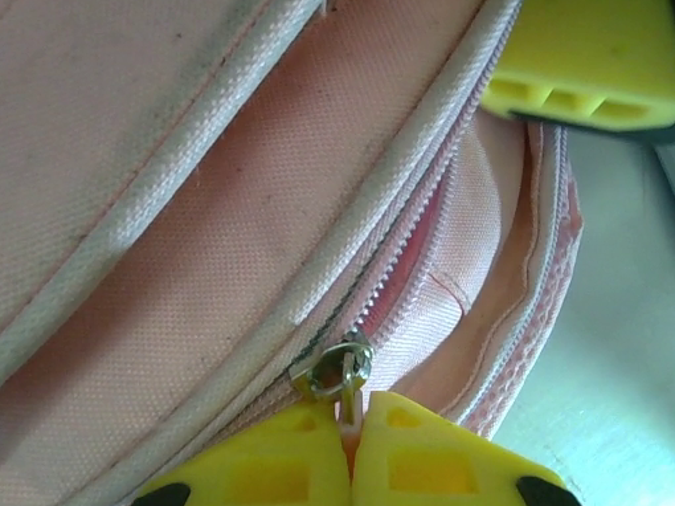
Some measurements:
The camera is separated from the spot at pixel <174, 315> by 3.2 inches.
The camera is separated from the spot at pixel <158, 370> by 3.1 inches.
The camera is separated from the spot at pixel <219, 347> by 3.2 inches.
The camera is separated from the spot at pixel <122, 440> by 3.1 inches.
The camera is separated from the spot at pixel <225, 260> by 3.3 inches.
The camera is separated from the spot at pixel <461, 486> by 2.8 inches.
